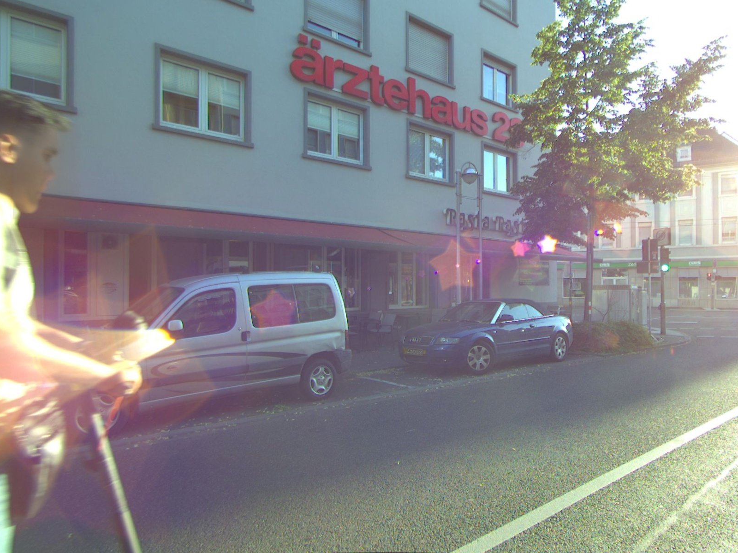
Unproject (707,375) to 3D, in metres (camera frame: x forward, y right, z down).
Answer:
(7.39, 5.70, 1.61)

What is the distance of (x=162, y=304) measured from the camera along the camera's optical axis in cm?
517

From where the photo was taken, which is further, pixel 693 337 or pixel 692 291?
pixel 692 291

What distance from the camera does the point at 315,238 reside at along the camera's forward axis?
9.34 meters

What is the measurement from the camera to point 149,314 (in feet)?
17.6

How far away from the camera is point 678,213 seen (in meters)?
36.7

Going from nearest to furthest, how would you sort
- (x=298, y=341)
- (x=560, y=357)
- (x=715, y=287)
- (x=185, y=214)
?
1. (x=298, y=341)
2. (x=185, y=214)
3. (x=560, y=357)
4. (x=715, y=287)

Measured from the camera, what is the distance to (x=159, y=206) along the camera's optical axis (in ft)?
30.5

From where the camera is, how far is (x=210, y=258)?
1504cm

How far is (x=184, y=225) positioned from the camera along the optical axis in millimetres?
7856

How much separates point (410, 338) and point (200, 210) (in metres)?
5.09

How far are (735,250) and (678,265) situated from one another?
4.08 meters

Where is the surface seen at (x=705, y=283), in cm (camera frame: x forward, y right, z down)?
(3570, 2730, 54)

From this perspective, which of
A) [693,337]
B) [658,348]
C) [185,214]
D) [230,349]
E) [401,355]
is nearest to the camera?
[230,349]

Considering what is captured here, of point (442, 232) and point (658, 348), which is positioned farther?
point (442, 232)

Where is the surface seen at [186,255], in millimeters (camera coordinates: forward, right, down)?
(9748, -3837, -415)

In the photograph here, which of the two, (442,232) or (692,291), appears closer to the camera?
(442,232)

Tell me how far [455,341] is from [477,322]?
2.27ft

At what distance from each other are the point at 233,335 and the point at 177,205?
196 inches

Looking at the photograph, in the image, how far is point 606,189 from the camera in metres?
12.3

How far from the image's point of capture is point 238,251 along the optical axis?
15573 mm

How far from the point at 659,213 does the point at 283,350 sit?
134 feet

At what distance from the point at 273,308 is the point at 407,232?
21.5 feet
